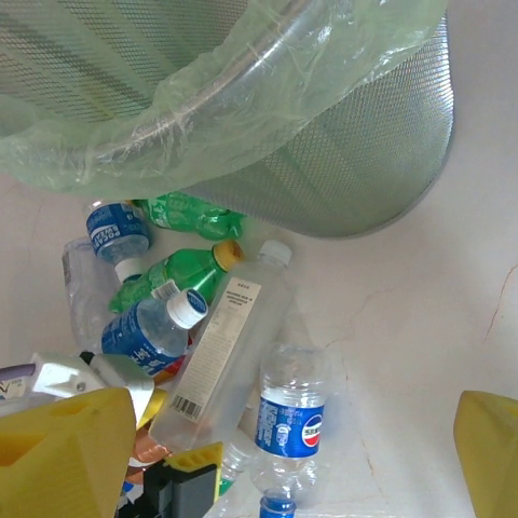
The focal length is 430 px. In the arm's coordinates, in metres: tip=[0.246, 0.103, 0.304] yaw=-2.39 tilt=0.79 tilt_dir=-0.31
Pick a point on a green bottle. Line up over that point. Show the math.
Green bottle: at (177, 210)
Where the gripper would land: (447, 362)
Gap right in the picture ≈ -0.249 m
Gap up in the picture ≈ 0.148 m
Picture right, in the arm's axes = (cos(yaw), sin(yaw)) = (cos(-2.39), sin(-2.39)) = (-0.731, -0.683)
Picture up, in the arm's axes = (-sin(yaw), cos(yaw)) = (0.683, -0.731)
Move = gap right × picture right + gap up × picture up = -0.249 × (-0.731, -0.683) + 0.148 × (0.683, -0.731) = (0.283, 0.062) m
Target = tip + move = (0.246, 0.103) + (0.283, 0.062) = (0.529, 0.165) m
Distance to move = √(0.283² + 0.062²) = 0.290 m
Lined up already (within 0.02 m)? 0.290 ≥ 0.02, so no
